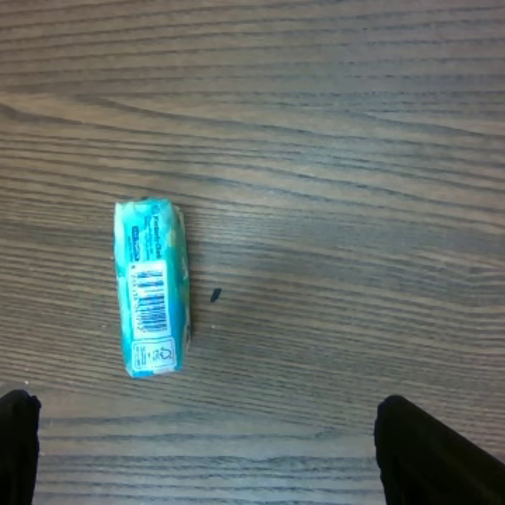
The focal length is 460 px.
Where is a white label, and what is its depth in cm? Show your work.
Location: (147, 286)
Edges: (146, 262), (151, 336)
Apparent span = √((151 - 146)² + (336 - 262)²) = 74 px
Physical span ≈ 3.1 cm
Distance from the camera = focal length · physical span / apparent span = 460 · 3.1 / 74 = 19.3 cm
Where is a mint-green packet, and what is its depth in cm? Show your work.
Location: (152, 240)
Edges: (146, 199), (159, 371)
Apparent span = √((159 - 146)² + (371 - 199)²) = 172 px
Physical span ≈ 7.3 cm
Distance from the camera = focal length · physical span / apparent span = 460 · 7.3 / 172 = 19.5 cm
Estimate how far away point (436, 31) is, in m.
0.224
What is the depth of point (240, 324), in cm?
23.9
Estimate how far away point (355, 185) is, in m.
0.230
